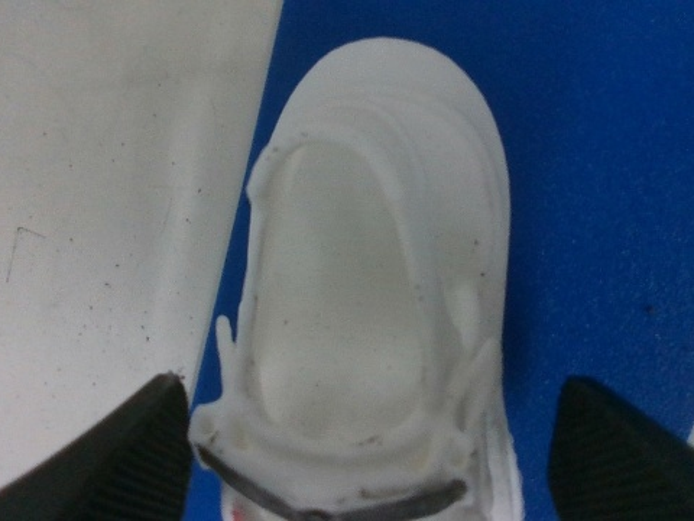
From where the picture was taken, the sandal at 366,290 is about 13 cm away.
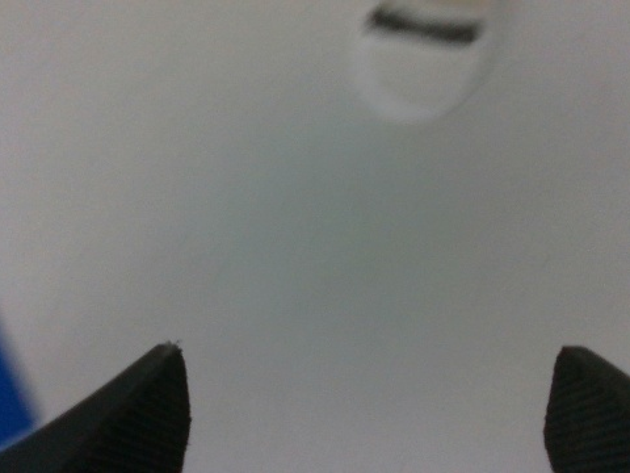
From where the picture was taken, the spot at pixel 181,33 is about 27 cm away.
